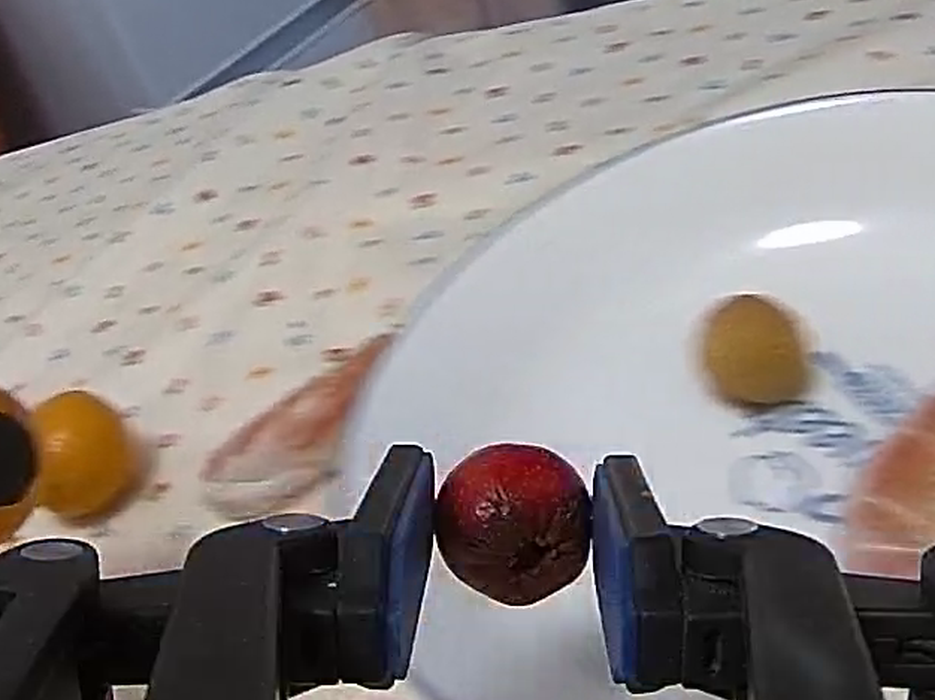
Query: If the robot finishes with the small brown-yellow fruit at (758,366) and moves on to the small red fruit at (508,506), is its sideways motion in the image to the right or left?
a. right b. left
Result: b. left
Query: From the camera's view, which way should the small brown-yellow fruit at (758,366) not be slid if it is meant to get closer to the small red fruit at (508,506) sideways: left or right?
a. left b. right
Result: b. right
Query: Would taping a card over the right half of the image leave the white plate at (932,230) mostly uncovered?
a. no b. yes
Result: a. no
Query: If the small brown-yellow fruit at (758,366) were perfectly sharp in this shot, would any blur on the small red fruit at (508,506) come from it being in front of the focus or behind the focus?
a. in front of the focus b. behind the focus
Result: a. in front of the focus
